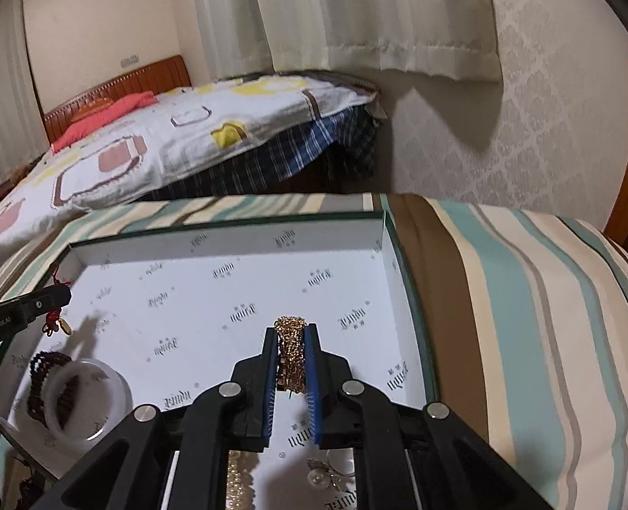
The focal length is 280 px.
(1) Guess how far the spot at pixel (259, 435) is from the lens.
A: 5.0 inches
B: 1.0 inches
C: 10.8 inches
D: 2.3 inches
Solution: D
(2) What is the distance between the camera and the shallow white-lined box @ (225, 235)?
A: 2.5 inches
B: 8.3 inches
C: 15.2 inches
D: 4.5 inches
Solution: B
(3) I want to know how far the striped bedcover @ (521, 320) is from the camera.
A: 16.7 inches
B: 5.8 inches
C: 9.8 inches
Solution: B
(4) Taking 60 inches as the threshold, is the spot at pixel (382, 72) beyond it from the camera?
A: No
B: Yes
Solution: A
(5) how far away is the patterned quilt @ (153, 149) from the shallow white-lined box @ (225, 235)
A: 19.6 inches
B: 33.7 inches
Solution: A
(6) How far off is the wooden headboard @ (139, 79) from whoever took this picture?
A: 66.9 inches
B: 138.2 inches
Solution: A
